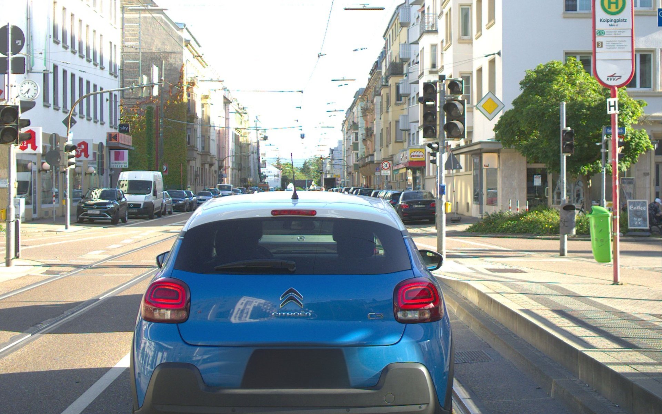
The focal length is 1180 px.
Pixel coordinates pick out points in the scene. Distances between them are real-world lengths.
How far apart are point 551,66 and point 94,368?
1328 inches

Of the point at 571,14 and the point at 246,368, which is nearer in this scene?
the point at 246,368

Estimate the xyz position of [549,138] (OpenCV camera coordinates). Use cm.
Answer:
(734, -213, 3927)

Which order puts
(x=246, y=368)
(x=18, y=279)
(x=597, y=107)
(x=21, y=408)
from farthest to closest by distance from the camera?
1. (x=597, y=107)
2. (x=18, y=279)
3. (x=21, y=408)
4. (x=246, y=368)

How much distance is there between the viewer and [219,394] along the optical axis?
5.81m

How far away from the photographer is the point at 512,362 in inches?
410

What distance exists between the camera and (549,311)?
452 inches

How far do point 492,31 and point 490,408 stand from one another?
152 ft

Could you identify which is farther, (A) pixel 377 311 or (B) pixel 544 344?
(B) pixel 544 344

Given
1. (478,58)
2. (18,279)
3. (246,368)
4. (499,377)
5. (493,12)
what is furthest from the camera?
(478,58)

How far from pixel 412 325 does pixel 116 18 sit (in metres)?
67.1

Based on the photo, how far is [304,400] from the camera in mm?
5749

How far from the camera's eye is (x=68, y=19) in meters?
57.2

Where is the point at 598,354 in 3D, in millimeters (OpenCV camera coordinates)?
(1962, 1094, 8589)

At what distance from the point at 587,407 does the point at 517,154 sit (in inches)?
1618

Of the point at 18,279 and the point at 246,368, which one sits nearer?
the point at 246,368

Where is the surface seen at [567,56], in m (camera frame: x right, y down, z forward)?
(9.71, -5.93, 48.12)

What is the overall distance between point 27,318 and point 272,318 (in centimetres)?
847

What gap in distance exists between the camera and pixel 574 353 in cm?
897

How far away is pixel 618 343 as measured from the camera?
909cm

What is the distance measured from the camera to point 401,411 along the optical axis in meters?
5.82

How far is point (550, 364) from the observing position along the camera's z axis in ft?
30.9

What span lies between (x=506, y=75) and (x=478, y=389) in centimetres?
4146
